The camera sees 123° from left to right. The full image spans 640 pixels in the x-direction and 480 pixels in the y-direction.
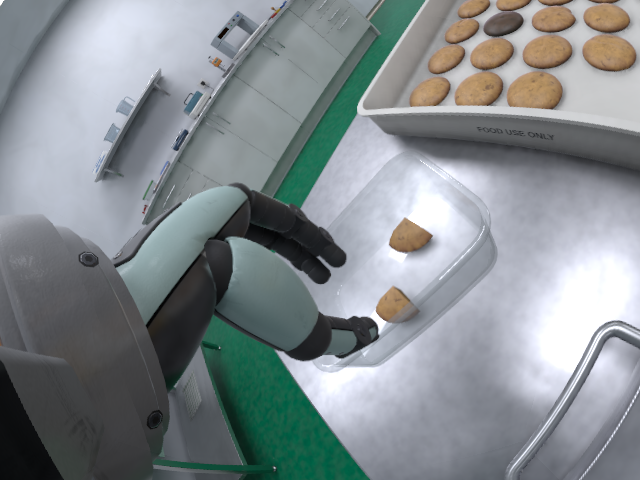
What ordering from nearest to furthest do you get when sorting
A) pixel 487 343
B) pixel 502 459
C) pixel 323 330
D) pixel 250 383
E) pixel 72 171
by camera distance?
pixel 323 330 < pixel 502 459 < pixel 487 343 < pixel 250 383 < pixel 72 171

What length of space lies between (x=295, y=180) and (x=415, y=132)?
6.876 ft

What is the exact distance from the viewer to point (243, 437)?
150.9 cm

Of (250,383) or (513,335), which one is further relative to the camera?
(250,383)

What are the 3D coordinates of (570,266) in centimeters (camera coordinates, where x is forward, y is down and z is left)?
(16.3, 1.9, -18.3)

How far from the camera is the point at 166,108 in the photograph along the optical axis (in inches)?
90.90

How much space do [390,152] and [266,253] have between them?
1.083ft

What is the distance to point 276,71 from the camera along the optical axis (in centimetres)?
216.4

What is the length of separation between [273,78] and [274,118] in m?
0.344

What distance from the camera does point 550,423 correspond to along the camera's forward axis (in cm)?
10.8

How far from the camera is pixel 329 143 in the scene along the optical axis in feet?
7.284

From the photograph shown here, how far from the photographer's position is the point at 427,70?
378mm

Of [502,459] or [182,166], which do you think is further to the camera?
[182,166]

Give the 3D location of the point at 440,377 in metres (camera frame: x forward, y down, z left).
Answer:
(0.208, 0.110, -0.096)

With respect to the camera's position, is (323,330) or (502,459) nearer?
(323,330)

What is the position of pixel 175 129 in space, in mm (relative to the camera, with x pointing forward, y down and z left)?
(2416, -1026, 1342)

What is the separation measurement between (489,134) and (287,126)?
7.644ft

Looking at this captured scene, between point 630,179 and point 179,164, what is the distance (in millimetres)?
2362

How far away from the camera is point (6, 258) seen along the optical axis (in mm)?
25

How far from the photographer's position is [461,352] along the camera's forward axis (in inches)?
8.05

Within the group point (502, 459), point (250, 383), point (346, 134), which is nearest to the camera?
point (502, 459)

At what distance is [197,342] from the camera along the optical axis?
0.063m

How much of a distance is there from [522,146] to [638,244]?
14.1 cm
